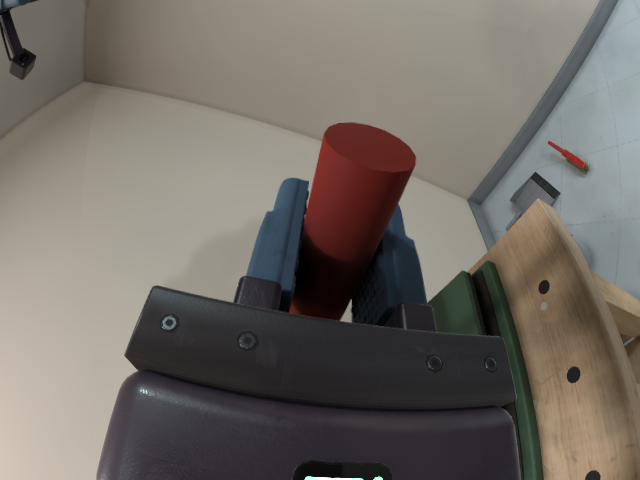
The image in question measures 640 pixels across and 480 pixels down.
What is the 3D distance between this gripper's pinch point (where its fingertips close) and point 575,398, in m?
0.324

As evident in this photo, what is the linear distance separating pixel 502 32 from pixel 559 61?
380 millimetres

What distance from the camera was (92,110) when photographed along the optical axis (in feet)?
3.682

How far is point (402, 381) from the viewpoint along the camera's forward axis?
60mm

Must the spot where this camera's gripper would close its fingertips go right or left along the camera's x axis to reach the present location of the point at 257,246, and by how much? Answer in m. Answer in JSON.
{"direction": "left", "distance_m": 0.024}

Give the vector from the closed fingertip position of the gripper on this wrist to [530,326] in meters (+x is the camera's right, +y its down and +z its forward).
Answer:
(0.260, 0.117, 0.178)

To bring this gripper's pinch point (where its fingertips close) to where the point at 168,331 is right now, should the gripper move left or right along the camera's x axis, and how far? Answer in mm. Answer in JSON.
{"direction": "left", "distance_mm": 38}

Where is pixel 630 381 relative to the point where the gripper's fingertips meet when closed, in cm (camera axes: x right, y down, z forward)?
(30.5, 15.0, 3.4)

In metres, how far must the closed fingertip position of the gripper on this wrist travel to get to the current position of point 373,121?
1.473

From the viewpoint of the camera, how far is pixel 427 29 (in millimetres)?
1080

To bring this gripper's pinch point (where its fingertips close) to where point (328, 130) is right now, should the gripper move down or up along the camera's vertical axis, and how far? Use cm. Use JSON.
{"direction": "up", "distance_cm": 2.2}

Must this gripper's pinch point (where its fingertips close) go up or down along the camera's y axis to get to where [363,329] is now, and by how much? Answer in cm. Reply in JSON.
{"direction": "down", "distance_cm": 2.9}

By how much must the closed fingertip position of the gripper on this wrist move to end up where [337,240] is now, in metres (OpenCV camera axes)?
(-0.001, 0.008, -0.043)

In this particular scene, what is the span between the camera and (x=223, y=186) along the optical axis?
108.0 cm

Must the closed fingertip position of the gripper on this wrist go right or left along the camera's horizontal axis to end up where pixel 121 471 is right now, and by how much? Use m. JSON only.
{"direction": "left", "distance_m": 0.041}

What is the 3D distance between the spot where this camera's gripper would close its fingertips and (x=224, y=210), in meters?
0.939

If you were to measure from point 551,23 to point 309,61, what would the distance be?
1245mm

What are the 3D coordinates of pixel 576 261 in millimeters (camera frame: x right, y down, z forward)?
(303, 25, 269)

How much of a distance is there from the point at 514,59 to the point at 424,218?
0.953 metres

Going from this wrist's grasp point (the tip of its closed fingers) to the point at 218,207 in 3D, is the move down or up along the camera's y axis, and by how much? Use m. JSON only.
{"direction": "up", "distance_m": 0.104}
